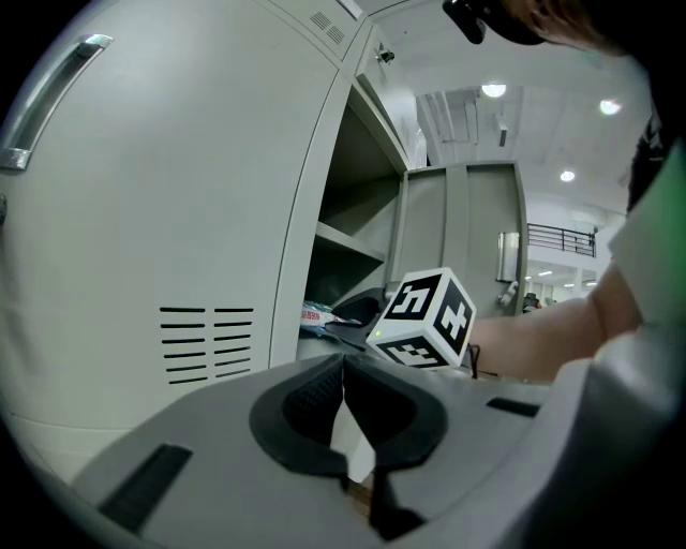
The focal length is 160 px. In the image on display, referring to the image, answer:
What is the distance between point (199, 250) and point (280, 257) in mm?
62

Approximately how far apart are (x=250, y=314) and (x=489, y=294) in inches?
13.98

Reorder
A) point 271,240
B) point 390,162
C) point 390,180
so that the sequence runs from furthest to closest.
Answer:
point 390,180 > point 390,162 > point 271,240

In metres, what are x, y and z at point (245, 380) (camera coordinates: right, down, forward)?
(-0.047, 0.052, 0.064)

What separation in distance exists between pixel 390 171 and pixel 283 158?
358 mm

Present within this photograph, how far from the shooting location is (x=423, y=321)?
4.32 inches

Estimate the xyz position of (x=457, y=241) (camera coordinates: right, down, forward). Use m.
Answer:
(0.220, -0.063, 0.271)

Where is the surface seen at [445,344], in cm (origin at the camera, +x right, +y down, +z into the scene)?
(8.1, 5.6, 11.0)

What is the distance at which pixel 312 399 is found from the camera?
0.231 feet

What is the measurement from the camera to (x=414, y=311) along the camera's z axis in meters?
0.127

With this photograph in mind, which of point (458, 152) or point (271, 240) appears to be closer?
point (271, 240)

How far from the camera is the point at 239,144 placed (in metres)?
0.087

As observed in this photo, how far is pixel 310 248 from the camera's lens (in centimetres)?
15.5

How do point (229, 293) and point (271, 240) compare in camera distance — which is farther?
point (271, 240)

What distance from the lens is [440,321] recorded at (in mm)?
111

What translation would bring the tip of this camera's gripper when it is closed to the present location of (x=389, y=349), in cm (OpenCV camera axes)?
(3.5, 1.6, 2.9)

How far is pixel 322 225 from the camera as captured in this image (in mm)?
235

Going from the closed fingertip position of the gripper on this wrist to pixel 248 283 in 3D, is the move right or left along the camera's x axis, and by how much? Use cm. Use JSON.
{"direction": "left", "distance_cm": 8.0}

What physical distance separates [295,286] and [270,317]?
3.6cm

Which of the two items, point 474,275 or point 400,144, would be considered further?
point 400,144

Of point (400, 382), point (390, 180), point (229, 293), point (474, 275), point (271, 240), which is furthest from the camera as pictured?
point (390, 180)

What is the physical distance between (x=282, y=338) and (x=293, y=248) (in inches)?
3.38

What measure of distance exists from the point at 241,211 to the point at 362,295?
0.682ft

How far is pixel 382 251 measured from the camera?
419 mm

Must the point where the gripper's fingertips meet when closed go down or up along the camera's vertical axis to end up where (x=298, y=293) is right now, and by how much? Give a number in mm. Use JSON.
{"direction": "up", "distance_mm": 35}

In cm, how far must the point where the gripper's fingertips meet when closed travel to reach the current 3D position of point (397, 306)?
6.6

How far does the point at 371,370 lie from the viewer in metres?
0.083
